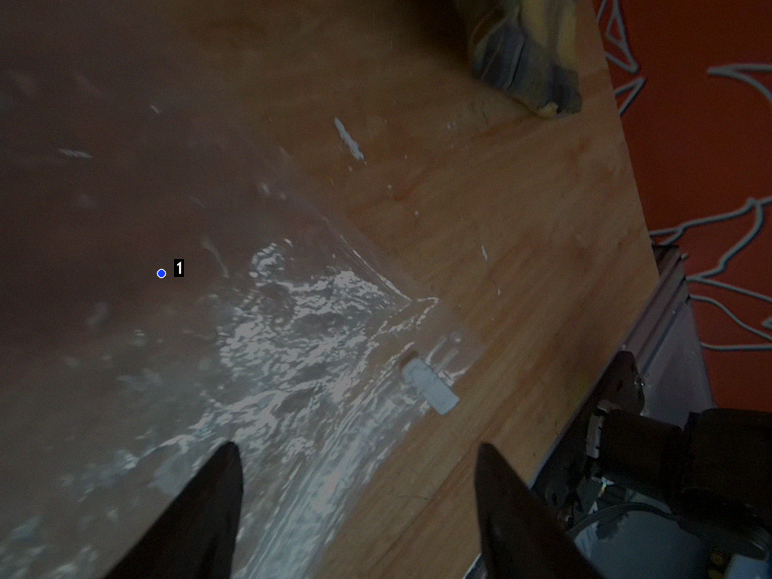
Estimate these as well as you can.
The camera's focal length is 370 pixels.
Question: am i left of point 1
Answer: No.

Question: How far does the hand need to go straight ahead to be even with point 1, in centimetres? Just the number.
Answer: 8.4

